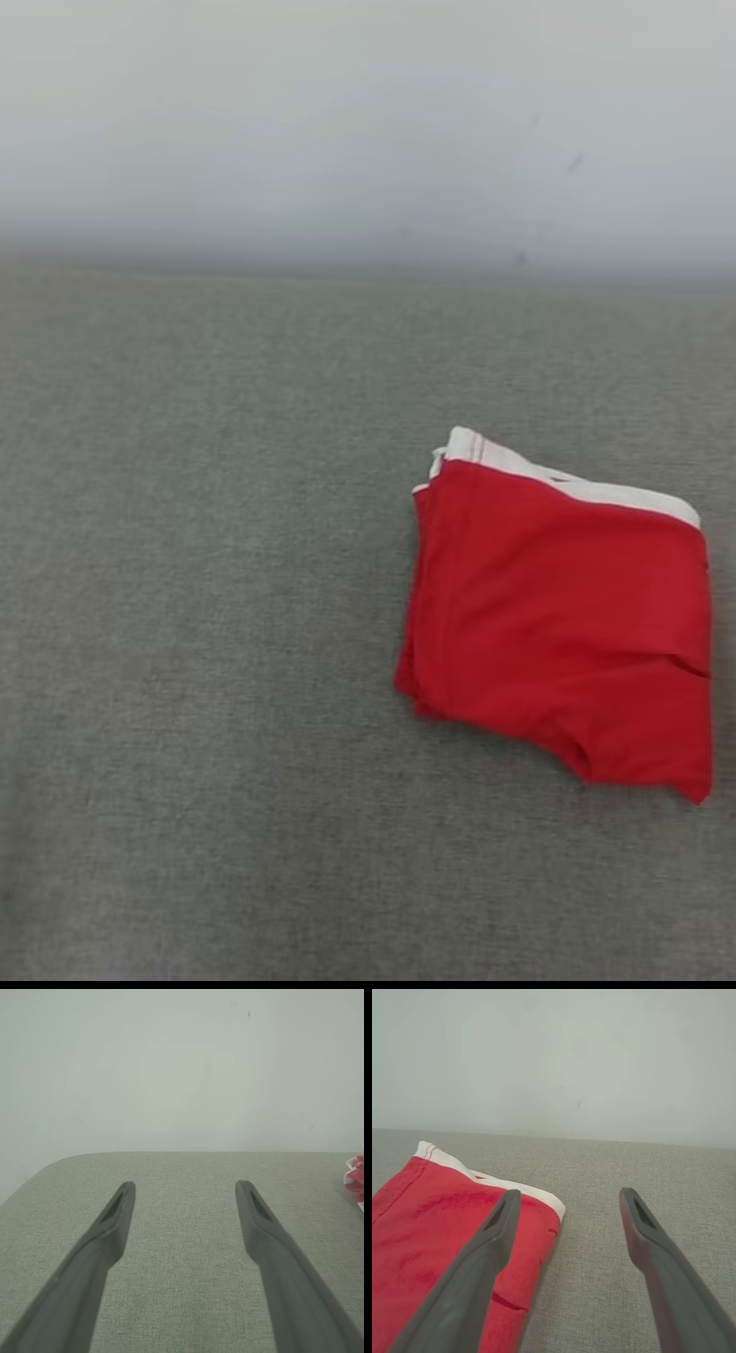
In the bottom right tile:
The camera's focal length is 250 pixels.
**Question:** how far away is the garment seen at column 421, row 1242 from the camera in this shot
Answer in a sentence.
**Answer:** Relative to the camera, the garment seen at column 421, row 1242 sits at a depth of 0.192 metres.

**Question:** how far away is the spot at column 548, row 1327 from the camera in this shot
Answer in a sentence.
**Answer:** Relative to the camera, the spot at column 548, row 1327 sits at a depth of 0.167 metres.

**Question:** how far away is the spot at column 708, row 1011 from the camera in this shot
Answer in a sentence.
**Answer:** Relative to the camera, the spot at column 708, row 1011 sits at a depth of 0.374 metres.

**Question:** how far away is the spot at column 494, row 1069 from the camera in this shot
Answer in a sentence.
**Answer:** Relative to the camera, the spot at column 494, row 1069 sits at a depth of 0.523 metres.

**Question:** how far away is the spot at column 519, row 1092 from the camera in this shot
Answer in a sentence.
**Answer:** Relative to the camera, the spot at column 519, row 1092 sits at a depth of 0.537 metres.

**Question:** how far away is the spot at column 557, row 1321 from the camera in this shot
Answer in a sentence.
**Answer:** Relative to the camera, the spot at column 557, row 1321 sits at a depth of 0.169 metres.

